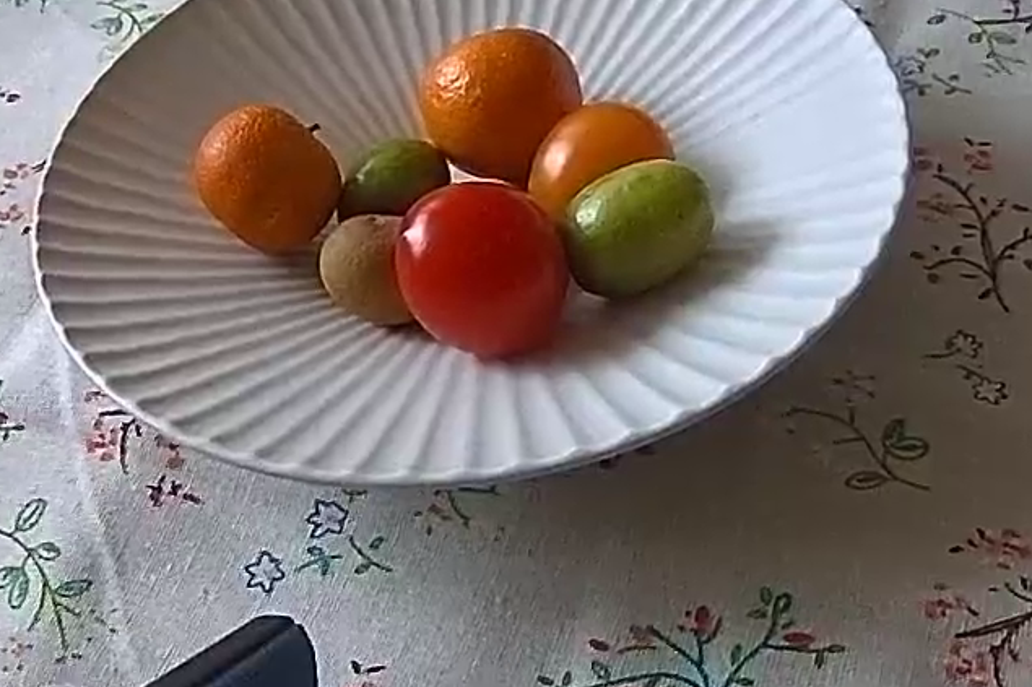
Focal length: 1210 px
### Sweeping across the image from its right edge, which of the green oval fruit at x=637, y=226 or the smaller orange fruit at x=267, y=174 would the gripper draw level with first?
[A] the smaller orange fruit
[B] the green oval fruit
[B]

### Seen from the camera, which direction should I sweep my arm to get from the smaller orange fruit at x=267, y=174 over to the green oval fruit at x=637, y=226: right or left?
[A] right
[B] left
[A]

